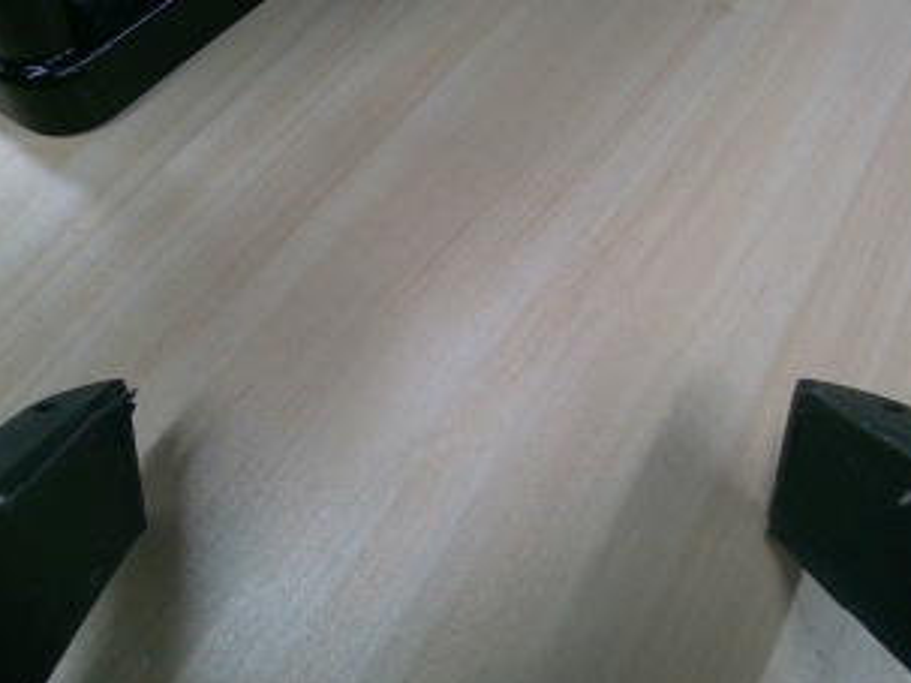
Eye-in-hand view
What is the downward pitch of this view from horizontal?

62 deg.

